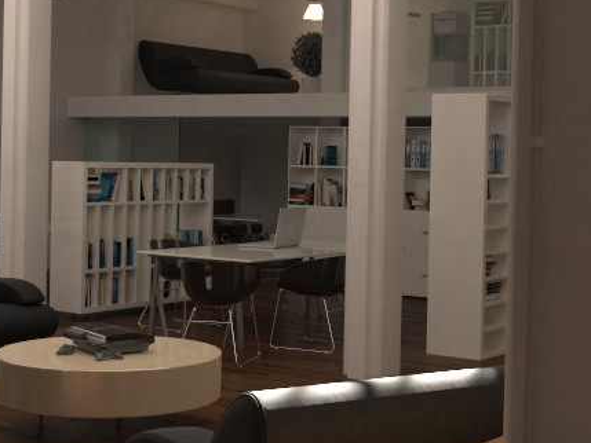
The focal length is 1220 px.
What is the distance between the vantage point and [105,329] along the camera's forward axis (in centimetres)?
893

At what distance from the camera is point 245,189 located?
82.4 ft

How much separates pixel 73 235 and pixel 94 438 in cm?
632

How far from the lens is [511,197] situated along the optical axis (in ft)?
11.0

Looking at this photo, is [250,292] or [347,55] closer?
[250,292]

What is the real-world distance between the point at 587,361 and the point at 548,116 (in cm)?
66

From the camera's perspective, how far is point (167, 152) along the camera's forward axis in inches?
803

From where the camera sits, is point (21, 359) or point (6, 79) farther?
point (6, 79)

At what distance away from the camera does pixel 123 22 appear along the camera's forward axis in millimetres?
21704

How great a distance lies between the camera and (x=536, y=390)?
329 cm

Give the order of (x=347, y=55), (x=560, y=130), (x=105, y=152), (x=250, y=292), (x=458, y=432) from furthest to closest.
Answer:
1. (x=105, y=152)
2. (x=347, y=55)
3. (x=250, y=292)
4. (x=458, y=432)
5. (x=560, y=130)

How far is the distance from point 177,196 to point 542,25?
41.8 feet

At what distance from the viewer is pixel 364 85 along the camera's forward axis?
435 inches

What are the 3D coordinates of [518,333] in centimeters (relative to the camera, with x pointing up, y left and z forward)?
(-30, -61, 332)

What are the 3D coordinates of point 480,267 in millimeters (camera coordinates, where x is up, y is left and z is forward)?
(-464, -1868, 12328)

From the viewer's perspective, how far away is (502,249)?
12706 mm

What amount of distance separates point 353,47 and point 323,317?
5.17 meters

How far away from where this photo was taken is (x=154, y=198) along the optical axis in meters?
15.5

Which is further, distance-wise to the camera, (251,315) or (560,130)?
(251,315)

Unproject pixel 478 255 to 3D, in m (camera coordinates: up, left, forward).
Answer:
(-0.34, -1.86, 12.33)

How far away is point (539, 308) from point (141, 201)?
12280 mm

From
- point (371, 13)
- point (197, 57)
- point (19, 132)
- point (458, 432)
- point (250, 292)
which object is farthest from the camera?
point (197, 57)

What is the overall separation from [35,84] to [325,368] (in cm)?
489
